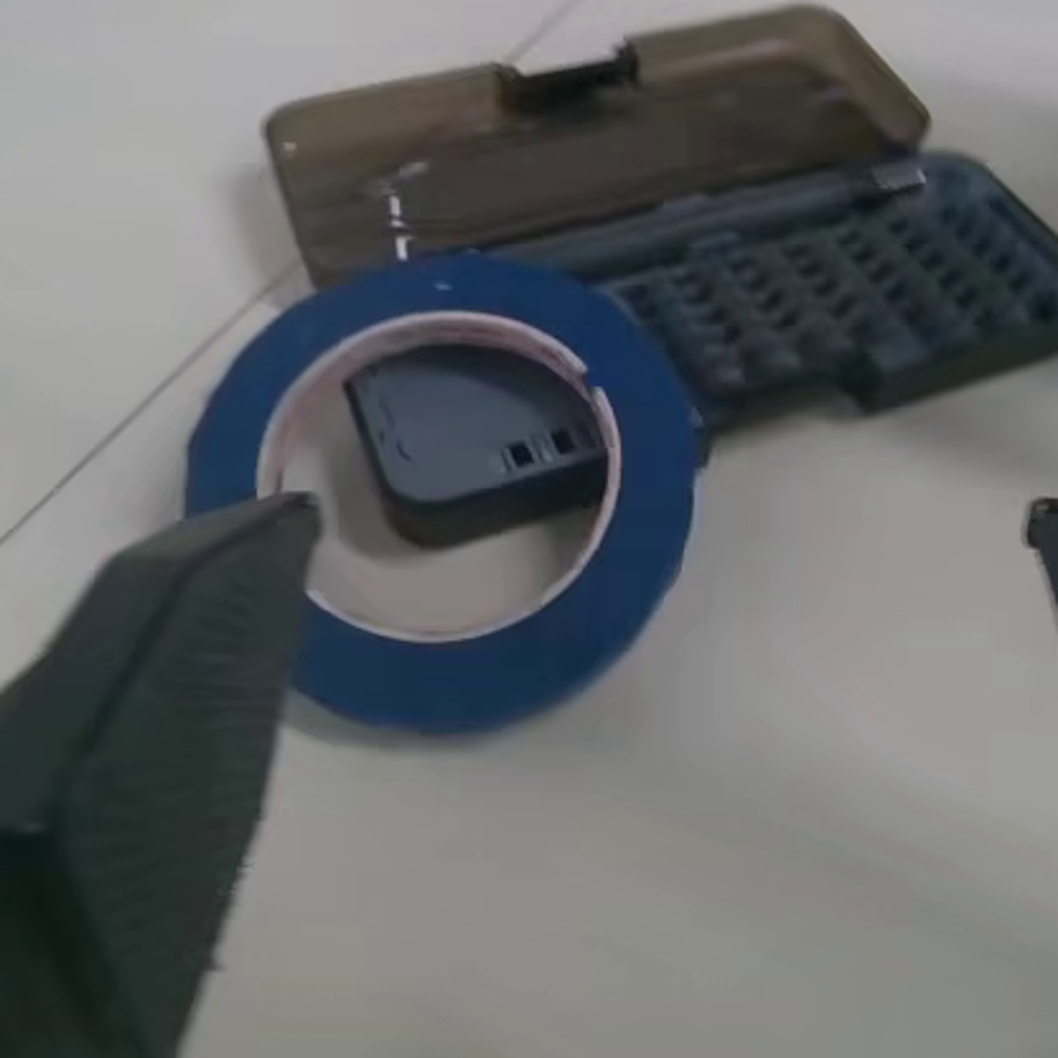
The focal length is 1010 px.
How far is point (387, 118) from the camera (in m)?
0.326
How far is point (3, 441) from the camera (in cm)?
25.4
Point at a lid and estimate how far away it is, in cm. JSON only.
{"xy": [476, 156], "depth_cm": 32.0}
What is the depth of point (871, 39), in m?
0.374
